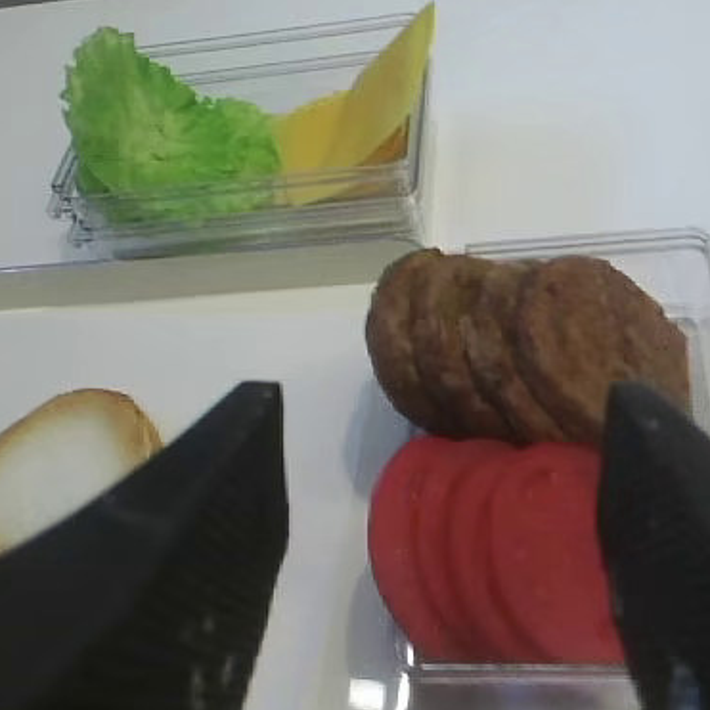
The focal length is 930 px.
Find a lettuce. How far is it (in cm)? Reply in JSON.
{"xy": [165, 150], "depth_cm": 53.8}
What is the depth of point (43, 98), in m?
0.688
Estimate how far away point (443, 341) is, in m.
0.379
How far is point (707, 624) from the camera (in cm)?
7.9
